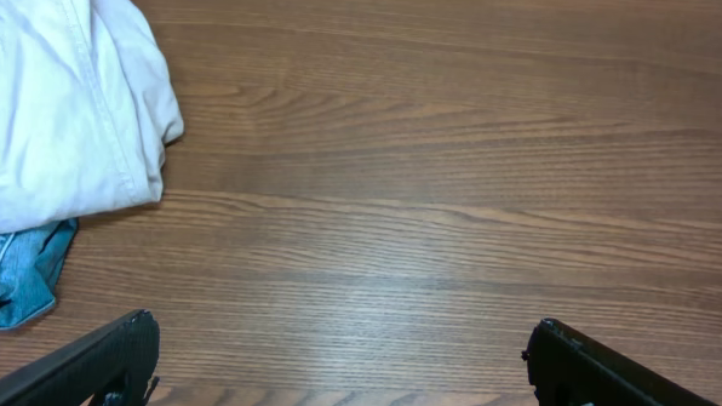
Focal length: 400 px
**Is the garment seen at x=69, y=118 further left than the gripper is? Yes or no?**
yes

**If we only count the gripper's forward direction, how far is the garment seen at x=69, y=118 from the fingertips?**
8.8 inches

